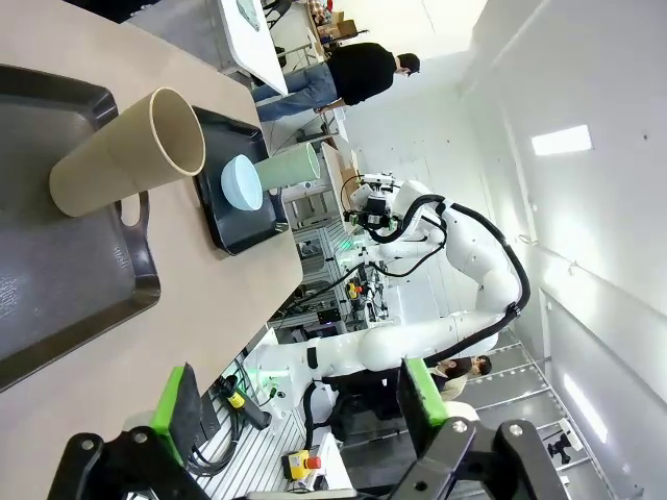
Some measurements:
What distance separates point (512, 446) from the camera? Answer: 0.087 meters
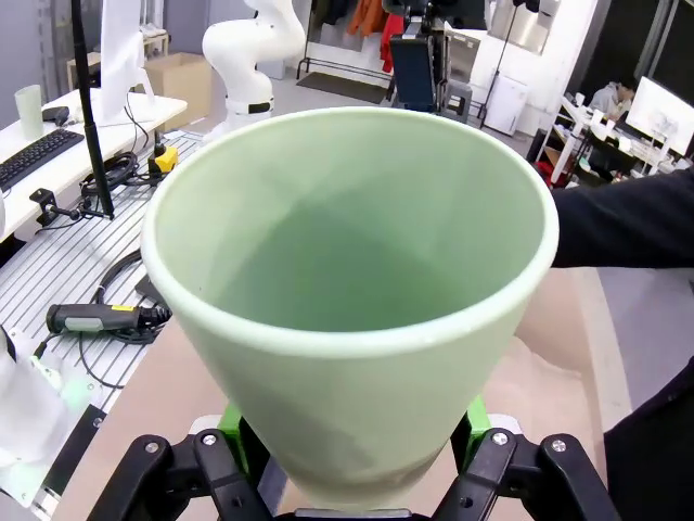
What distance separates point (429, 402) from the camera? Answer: 0.067 meters
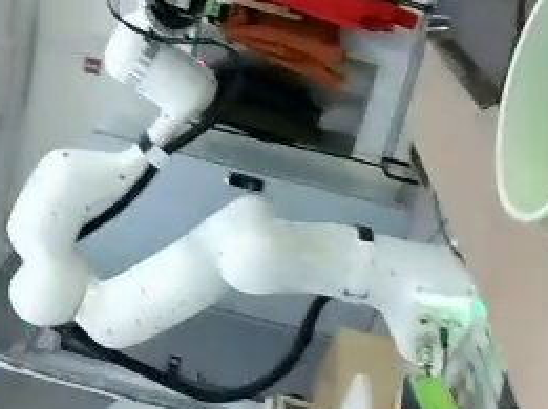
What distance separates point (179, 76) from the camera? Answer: 1.111 meters
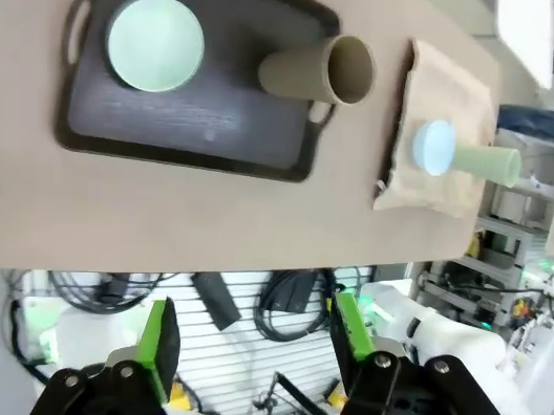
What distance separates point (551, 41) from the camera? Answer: 1.224 meters
